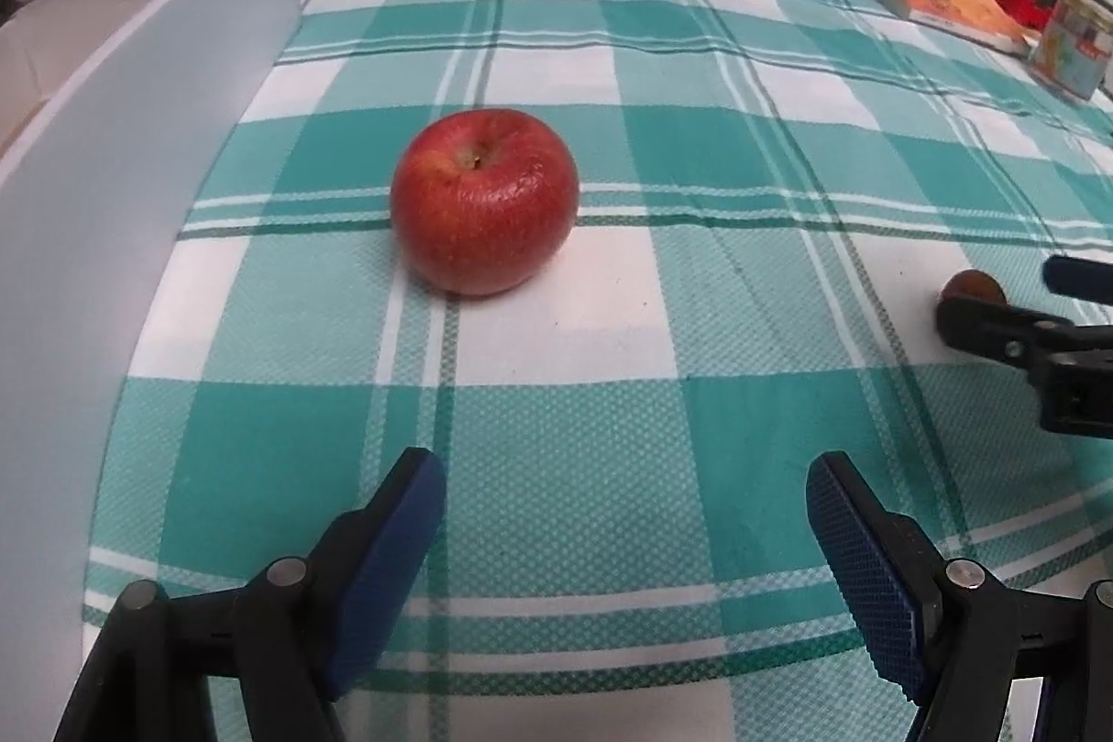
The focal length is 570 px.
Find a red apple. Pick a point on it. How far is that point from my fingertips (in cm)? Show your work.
Where the fingertips would meet: pixel (620, 453), depth ≈ 13.1 cm
Red apple: pixel (483, 189), depth ≈ 17.2 cm
Forward = object depth − fingertip depth = 17.2 − 13.1 = 4.1 cm
Right of the fingertips ≈ -4.3 cm
Down from the fingertips ≈ -7.1 cm
Total distance = √(forward² + right² + down²) = √(4.1² + (-4.3)² + (-7.1)²) = 9.3 cm
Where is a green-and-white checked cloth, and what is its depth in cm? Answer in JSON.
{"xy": [626, 686], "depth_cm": 12.7}
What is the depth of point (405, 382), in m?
0.180
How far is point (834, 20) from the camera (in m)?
0.456
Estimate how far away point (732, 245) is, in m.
0.239
